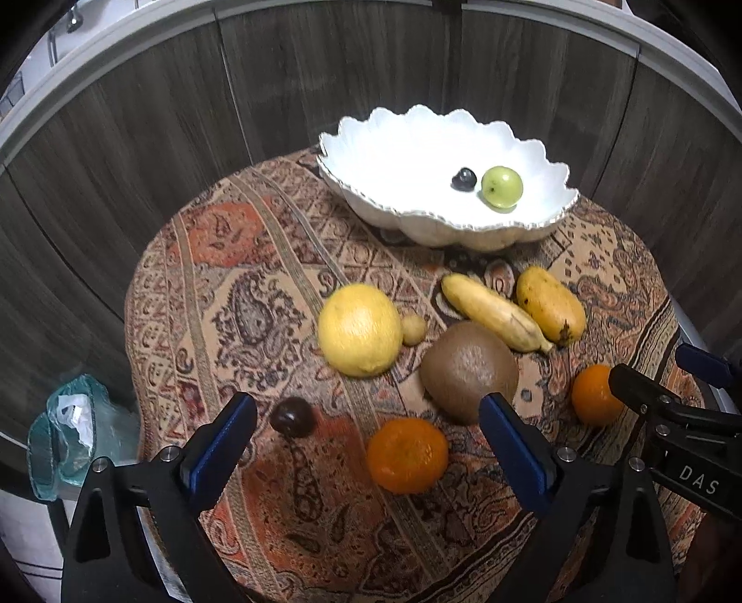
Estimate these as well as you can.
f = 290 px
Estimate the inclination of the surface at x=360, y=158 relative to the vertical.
46°
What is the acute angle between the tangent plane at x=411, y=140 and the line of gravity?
50°
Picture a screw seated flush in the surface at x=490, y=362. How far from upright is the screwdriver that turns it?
14°
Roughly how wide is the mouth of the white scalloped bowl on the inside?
10.6 inches
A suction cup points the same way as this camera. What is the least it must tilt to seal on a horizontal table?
36°
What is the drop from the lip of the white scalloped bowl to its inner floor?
2.4 inches
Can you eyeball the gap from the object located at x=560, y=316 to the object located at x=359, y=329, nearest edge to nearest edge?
4.1 inches
